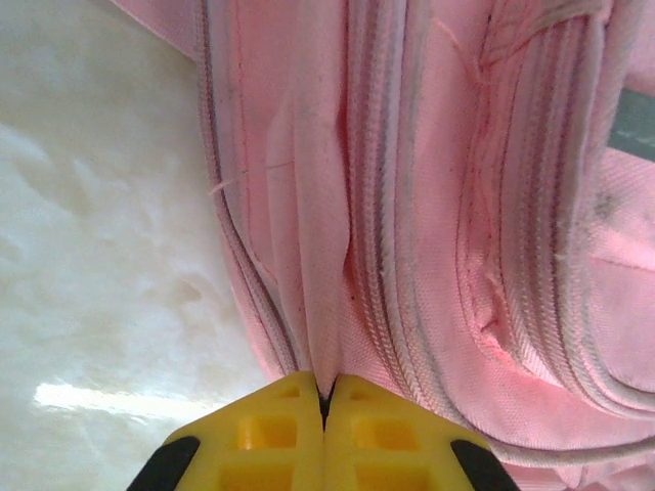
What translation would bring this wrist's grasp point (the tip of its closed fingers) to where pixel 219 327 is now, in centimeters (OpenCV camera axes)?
(-5.0, 0.3, 9.1)

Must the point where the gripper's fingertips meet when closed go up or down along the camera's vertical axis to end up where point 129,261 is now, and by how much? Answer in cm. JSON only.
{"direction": "up", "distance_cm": 2.8}

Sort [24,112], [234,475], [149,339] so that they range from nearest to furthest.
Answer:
[234,475] < [24,112] < [149,339]

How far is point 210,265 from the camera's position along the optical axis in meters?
0.177

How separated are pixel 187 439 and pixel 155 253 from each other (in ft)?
0.383

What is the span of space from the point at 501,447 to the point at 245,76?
15.4 centimetres

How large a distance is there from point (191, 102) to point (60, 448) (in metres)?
0.152

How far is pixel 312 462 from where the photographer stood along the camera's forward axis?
5.8 centimetres

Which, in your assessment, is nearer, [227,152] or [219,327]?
[227,152]

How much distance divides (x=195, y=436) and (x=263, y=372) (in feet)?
0.450

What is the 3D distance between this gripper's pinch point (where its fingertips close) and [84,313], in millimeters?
118

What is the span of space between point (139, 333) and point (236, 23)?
12.8 centimetres

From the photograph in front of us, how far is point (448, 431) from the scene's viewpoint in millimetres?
66

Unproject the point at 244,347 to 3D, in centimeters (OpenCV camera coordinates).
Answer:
(-3.8, 4.8, 19.1)

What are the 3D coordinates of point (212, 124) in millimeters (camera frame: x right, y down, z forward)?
(-40, -44, 146)

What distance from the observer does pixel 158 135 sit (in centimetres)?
15.9

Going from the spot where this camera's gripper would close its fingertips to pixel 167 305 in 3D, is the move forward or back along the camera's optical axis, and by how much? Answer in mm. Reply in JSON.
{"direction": "forward", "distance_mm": 79}

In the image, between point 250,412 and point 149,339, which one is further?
point 149,339

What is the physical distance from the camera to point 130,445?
17.6 cm

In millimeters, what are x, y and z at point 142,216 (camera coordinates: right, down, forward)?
(-73, -12, 162)

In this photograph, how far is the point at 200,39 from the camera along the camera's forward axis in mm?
140

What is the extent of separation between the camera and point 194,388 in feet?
0.604

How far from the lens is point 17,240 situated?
145 millimetres

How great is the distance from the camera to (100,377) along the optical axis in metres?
0.166

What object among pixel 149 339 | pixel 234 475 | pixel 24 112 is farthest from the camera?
pixel 149 339

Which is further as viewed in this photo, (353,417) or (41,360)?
(41,360)

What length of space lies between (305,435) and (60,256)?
0.133 metres
